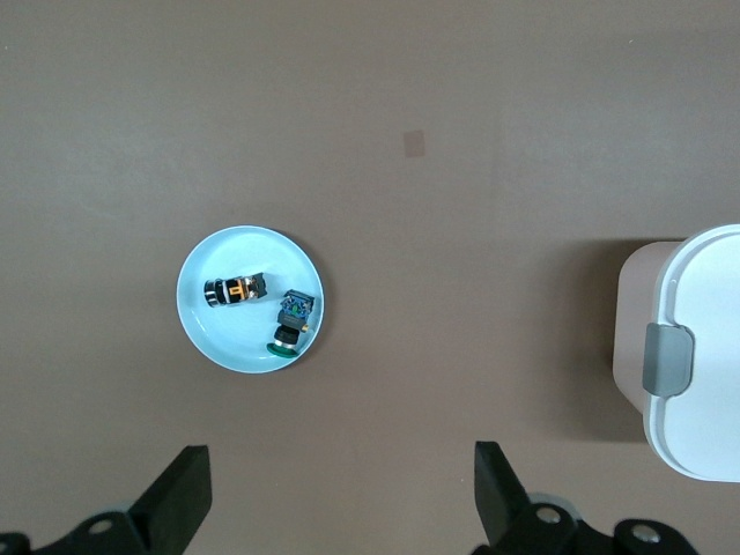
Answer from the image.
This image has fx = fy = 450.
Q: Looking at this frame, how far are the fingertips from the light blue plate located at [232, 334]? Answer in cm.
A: 44.4cm.
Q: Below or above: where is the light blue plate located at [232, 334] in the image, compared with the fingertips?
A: Above.
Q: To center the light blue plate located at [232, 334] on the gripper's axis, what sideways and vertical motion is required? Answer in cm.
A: Left 17.1cm, down 4.1cm.
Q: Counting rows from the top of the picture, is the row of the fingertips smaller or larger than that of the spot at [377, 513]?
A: Smaller.
